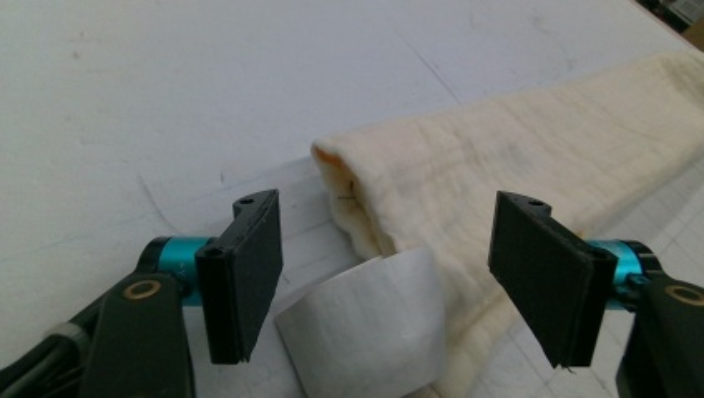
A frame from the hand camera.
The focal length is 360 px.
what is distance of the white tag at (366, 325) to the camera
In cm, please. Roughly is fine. Roughly 9 centimeters.
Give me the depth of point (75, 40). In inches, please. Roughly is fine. Roughly 5 inches.
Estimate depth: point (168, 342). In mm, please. The camera is 51 millimeters from point (168, 342).
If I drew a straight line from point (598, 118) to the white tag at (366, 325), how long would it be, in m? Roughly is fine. Roughly 0.16 meters in a straight line.
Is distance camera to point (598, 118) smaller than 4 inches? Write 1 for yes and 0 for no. 0
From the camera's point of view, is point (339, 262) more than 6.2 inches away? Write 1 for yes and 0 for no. 0
